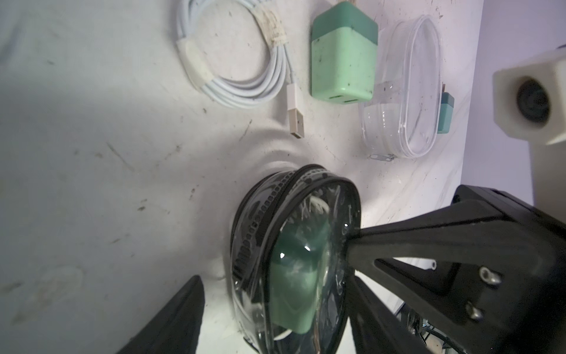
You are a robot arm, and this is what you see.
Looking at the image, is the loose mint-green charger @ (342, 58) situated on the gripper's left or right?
right
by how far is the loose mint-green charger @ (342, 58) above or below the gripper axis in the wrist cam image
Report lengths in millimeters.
up 92
